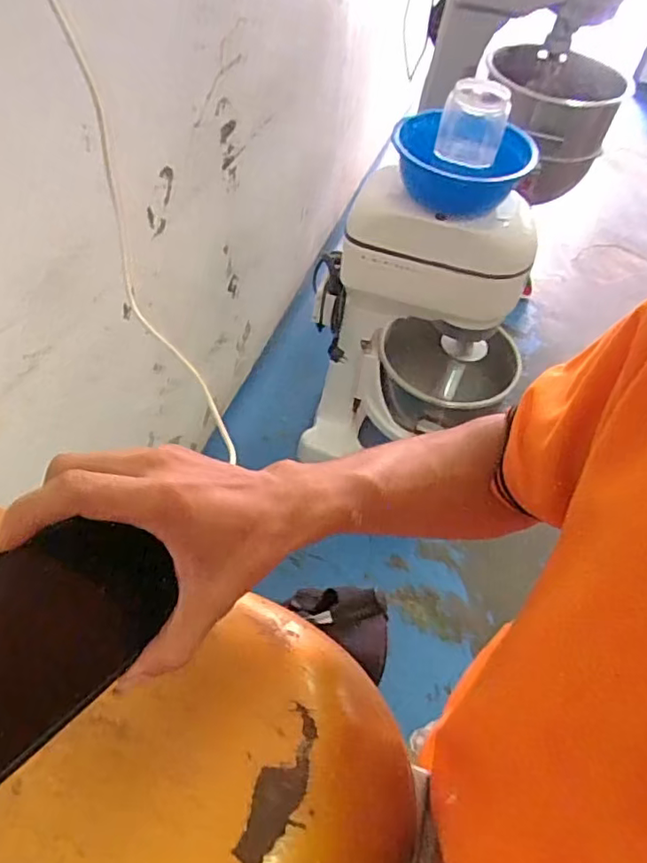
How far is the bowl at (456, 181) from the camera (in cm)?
119.1
